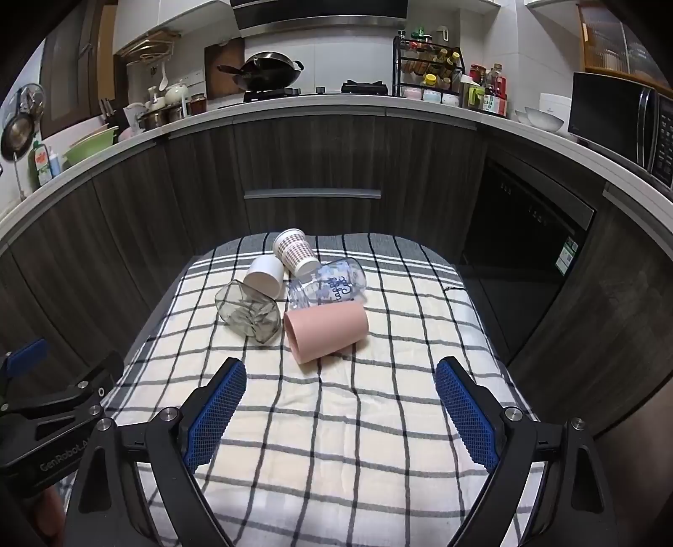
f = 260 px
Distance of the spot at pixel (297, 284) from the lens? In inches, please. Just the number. 16.0
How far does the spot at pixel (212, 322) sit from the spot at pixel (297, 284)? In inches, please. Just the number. 6.7
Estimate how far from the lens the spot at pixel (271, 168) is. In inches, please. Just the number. 38.2
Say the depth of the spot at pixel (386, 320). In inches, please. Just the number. 16.7
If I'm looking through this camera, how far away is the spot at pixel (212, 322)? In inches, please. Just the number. 16.3
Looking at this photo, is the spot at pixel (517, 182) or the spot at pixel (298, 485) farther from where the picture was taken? spot at pixel (517, 182)
